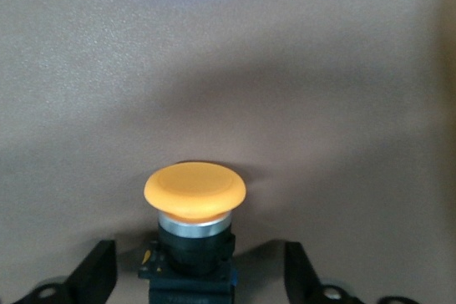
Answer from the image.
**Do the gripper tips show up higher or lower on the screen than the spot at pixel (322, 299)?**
higher

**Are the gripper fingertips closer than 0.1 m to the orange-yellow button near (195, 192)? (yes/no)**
yes

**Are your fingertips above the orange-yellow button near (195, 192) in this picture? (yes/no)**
no

